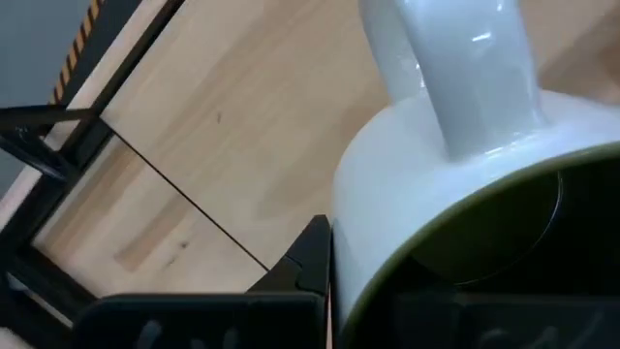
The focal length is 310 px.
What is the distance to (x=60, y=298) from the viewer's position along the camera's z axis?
307mm

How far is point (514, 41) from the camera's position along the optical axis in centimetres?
6.4

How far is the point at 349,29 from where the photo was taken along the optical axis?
7.66 inches

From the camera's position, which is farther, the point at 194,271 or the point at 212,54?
the point at 194,271

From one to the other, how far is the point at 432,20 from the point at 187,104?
187mm

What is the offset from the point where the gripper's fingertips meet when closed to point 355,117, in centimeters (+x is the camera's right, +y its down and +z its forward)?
(1.8, -5.9, 9.9)

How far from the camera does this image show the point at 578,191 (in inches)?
4.34

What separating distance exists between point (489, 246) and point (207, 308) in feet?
0.39

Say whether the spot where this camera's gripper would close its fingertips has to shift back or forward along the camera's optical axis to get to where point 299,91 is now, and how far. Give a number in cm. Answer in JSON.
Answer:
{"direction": "forward", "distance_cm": 9.7}

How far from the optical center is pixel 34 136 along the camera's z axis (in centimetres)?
25.5

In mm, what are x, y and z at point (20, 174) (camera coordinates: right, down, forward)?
(-263, -3, 281)

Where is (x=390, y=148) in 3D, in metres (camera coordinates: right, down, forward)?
(0.023, -0.008, 0.092)

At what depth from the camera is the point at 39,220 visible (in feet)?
0.97

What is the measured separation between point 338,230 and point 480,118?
0.05 meters

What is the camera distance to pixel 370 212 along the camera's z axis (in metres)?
0.08

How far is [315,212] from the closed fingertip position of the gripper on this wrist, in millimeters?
119

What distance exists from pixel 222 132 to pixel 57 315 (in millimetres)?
274

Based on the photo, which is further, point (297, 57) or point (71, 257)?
point (71, 257)

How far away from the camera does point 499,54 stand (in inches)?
2.50

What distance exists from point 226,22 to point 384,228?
18.3 centimetres

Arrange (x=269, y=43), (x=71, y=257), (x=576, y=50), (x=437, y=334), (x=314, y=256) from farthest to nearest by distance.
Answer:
(x=71, y=257) → (x=576, y=50) → (x=269, y=43) → (x=314, y=256) → (x=437, y=334)

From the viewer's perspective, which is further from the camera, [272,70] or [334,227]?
[272,70]

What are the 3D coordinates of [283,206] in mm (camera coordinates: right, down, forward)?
(-21, 21, 228)

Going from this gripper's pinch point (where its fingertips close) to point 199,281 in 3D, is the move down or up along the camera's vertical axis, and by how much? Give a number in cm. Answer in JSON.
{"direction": "down", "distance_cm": 8.2}

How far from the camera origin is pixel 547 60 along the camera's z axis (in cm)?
23.2

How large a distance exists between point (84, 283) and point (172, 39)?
26.7 centimetres

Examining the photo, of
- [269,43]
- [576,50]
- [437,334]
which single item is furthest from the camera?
[576,50]
